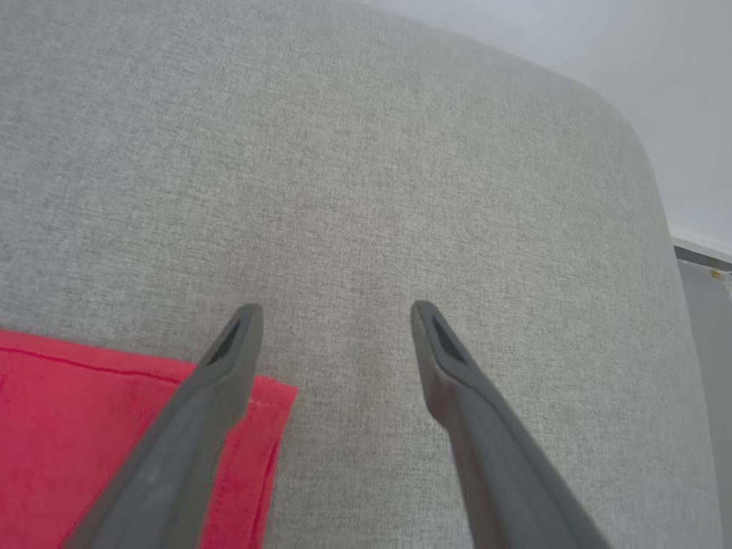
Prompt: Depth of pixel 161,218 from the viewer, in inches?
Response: ~5.6 in

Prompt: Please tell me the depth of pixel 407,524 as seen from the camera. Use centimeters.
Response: ~13.5 cm

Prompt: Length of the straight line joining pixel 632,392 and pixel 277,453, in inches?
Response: ~7.4 in

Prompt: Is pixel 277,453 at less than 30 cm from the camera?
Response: yes

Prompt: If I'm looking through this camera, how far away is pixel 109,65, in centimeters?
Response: ~16.0 cm

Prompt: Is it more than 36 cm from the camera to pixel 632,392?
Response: no

